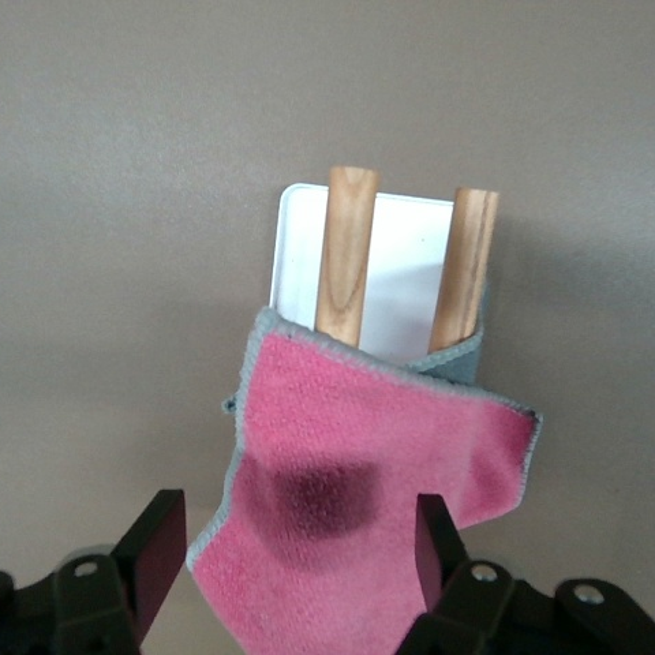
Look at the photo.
Prompt: Between the cloth at pixel (x=303, y=565) and the white tray at pixel (x=412, y=225), which lies closer to the gripper fingers?
Response: The cloth

